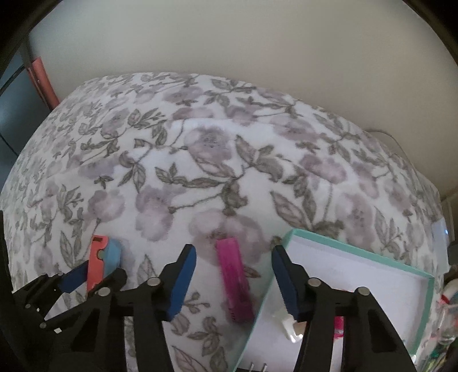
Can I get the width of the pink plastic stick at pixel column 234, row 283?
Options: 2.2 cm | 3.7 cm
2.2 cm

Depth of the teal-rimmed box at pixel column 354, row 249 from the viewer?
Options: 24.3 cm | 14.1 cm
14.1 cm

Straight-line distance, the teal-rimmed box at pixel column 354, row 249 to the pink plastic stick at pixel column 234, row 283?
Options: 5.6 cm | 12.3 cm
12.3 cm

